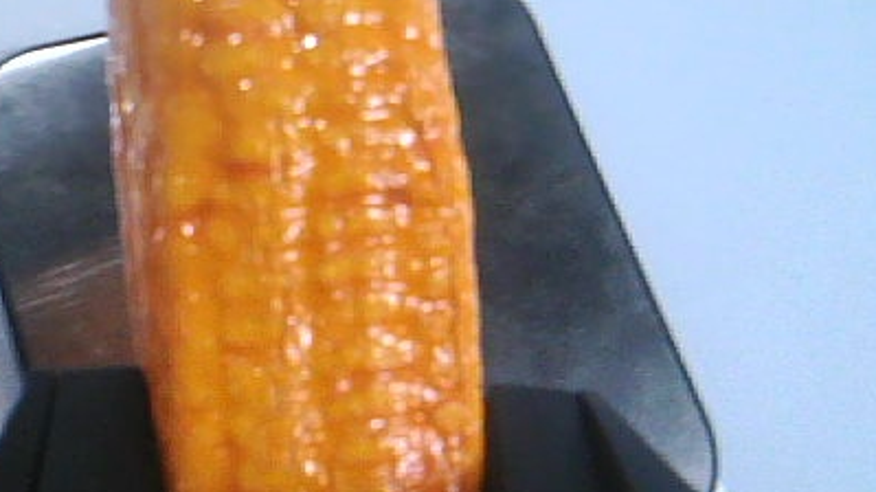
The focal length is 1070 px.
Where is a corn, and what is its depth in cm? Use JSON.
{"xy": [290, 168], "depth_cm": 9.4}
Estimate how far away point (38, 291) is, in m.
0.20
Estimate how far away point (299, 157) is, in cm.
9.4
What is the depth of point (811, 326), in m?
0.31
